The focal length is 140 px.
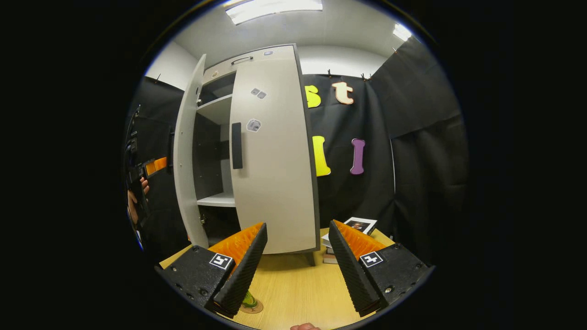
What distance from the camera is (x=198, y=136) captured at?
52.7 centimetres

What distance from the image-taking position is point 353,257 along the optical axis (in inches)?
2.94

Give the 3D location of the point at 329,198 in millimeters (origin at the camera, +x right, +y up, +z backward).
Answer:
(240, -170, -894)

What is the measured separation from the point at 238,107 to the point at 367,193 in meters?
0.964

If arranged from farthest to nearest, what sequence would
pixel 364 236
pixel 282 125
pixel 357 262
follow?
pixel 282 125, pixel 364 236, pixel 357 262

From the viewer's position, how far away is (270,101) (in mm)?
354

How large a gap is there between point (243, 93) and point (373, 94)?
105.8 cm

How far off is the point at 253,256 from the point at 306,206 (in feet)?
0.979

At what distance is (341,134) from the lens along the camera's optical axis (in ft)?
2.779

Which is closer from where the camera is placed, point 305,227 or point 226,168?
point 305,227

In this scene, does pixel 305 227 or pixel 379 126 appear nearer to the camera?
pixel 305 227

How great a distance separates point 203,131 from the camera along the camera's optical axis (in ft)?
1.853

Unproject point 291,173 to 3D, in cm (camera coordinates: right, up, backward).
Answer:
(-0.5, 0.7, -37.4)

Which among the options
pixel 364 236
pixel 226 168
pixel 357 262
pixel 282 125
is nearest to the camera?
pixel 357 262

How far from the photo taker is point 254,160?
1.192 ft

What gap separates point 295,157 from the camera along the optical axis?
14.60 inches

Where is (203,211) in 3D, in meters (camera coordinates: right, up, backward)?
(-0.428, -0.190, -0.527)

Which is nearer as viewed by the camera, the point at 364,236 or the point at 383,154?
the point at 364,236

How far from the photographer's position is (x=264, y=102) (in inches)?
13.90

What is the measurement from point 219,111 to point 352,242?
72.2 cm

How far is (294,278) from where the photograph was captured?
34.9 cm

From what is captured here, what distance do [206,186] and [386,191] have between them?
1199mm

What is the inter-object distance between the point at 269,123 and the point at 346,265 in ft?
1.279
